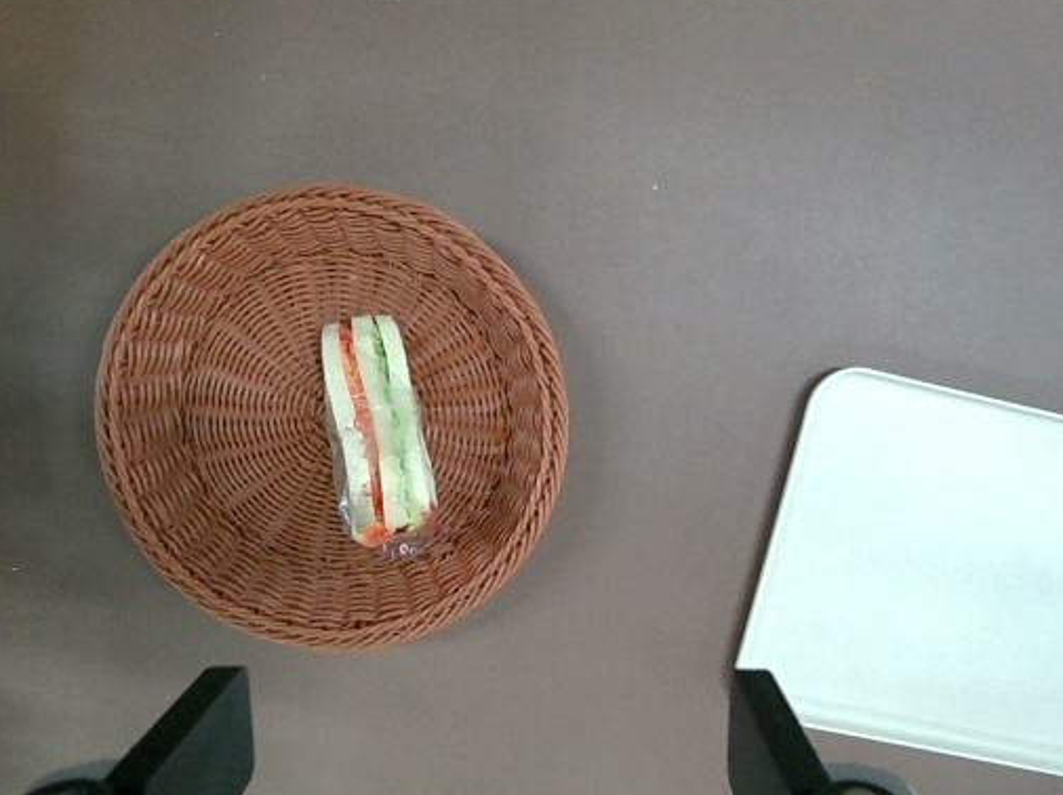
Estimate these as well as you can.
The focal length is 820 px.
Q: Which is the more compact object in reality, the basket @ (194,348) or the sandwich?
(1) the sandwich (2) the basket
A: (1)
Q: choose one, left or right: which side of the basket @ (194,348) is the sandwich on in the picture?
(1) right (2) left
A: (1)
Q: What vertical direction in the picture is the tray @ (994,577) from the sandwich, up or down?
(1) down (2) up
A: (1)
